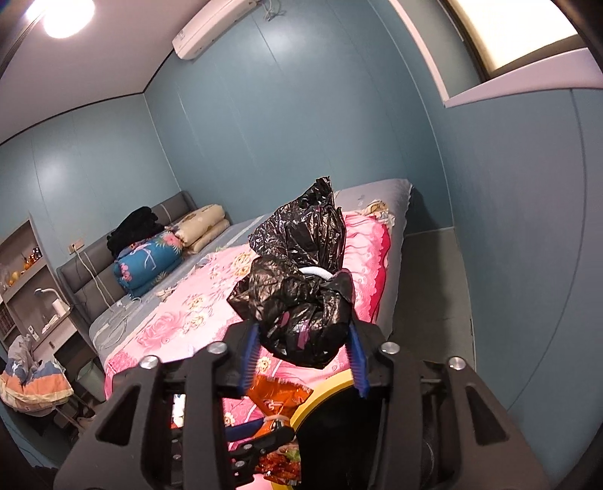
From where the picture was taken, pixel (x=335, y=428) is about 0.29 metres away.
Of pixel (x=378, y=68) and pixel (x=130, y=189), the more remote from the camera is pixel (x=130, y=189).
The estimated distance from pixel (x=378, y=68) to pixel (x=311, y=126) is 0.67 metres.
